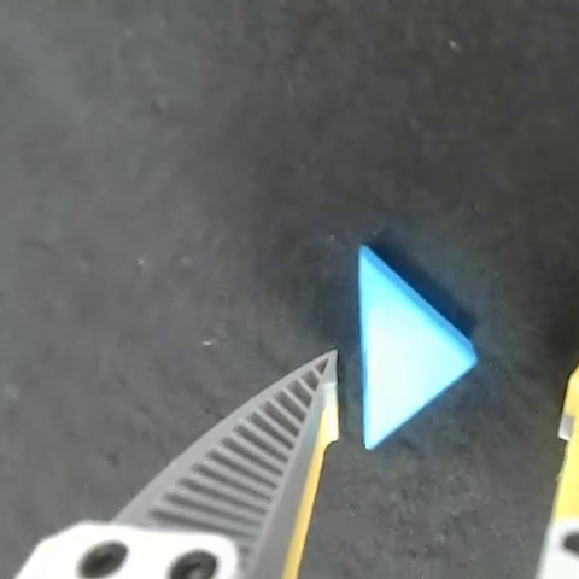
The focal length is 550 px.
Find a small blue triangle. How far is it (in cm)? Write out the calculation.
Position in the image: (404, 344)
Opposite edges: (361, 348), (472, 344)
Size in pixels = sqrt((472 - 361)**2 + (348 - 344)**2) = 111 px
Actual size ~ 2.3 cm
Distance = focal length * actual size / size in pixels = 550 * 2.3 / 111 = 11.4 cm
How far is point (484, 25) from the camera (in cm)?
9.1
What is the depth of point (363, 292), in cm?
10.7
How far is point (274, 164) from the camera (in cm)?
10.2
